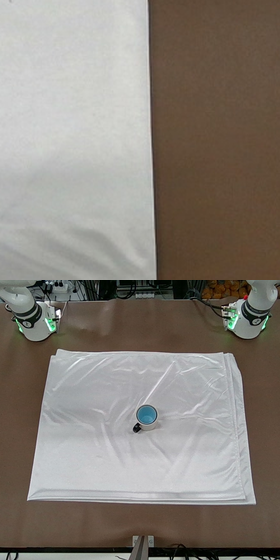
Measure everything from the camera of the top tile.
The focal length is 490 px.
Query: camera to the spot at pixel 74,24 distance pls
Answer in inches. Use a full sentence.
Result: Along the camera's viewing axis, the spot at pixel 74,24 is 21.9in out.
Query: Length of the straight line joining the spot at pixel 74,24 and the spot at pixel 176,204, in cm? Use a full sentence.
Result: A straight line from the spot at pixel 74,24 to the spot at pixel 176,204 would be 22.7cm long.
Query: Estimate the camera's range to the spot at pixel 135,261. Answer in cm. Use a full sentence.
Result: In camera coordinates, the spot at pixel 135,261 has a depth of 56.8cm.
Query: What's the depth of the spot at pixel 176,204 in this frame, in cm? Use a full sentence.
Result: The spot at pixel 176,204 sits 56.2cm from the camera.
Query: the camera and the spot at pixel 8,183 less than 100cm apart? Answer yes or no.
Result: Yes
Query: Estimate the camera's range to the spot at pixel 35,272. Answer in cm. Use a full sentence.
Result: Seen from the camera, the spot at pixel 35,272 lies at a depth of 57.8cm.
